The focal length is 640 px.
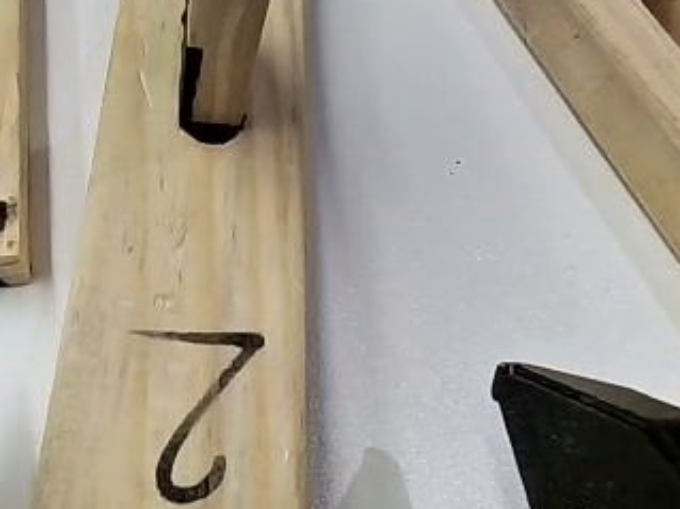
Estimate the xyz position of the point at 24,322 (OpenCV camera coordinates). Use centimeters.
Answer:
(-5.9, 1.2, 11.3)

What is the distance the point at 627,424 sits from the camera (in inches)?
2.86

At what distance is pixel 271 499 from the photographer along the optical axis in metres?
0.091

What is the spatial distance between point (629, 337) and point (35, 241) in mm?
121

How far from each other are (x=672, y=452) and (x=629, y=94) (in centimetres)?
10.6

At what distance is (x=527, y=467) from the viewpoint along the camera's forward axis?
0.300 feet

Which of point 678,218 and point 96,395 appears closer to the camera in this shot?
point 96,395

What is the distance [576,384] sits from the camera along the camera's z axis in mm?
87

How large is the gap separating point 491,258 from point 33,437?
0.097 meters

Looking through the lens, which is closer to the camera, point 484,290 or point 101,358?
point 101,358

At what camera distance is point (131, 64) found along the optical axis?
0.419 ft

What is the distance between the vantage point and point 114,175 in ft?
0.374

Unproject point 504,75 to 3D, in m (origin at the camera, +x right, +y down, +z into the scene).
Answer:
(0.039, -0.043, 0.172)

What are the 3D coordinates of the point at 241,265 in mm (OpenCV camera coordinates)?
(-17, 2, 110)

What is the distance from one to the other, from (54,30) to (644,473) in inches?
5.72

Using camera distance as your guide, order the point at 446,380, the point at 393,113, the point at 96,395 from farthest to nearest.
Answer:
1. the point at 393,113
2. the point at 446,380
3. the point at 96,395

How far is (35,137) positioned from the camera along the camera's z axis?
13.4 centimetres

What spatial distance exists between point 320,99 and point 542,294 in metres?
0.065

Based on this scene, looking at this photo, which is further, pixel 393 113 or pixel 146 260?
pixel 393 113

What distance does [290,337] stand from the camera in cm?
10.4

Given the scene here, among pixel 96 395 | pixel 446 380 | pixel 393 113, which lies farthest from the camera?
pixel 393 113

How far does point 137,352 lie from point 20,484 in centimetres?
3.2

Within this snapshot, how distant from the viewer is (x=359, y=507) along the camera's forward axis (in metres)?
0.109
